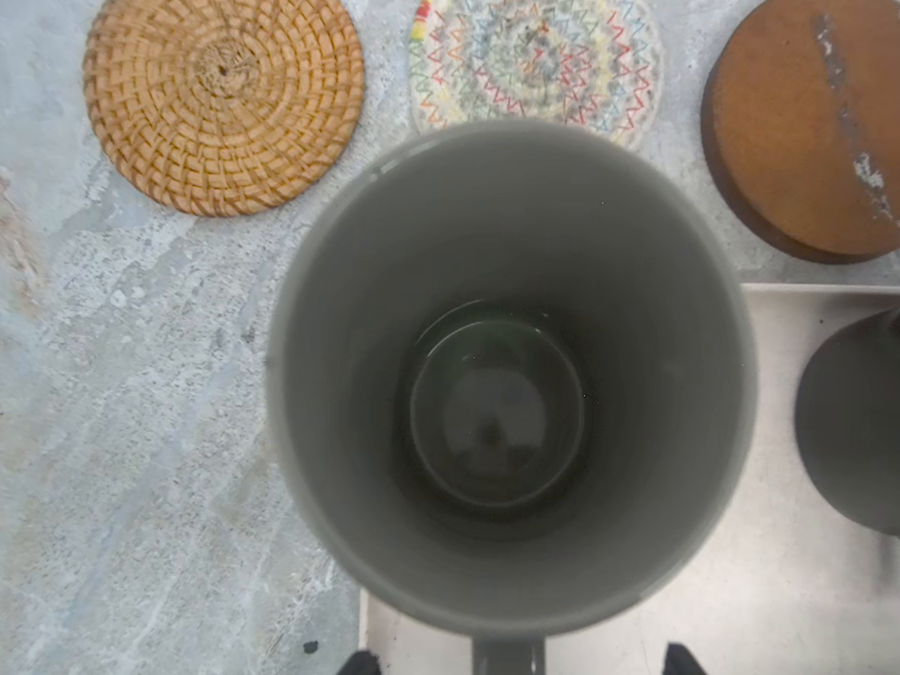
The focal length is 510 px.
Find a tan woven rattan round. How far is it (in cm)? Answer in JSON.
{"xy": [222, 78], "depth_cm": 20.2}
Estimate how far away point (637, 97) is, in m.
0.21
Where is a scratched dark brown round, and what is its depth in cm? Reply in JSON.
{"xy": [835, 122], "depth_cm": 20.6}
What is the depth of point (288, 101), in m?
0.20
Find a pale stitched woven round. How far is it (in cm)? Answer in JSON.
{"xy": [534, 34], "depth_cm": 20.9}
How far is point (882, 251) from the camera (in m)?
0.20
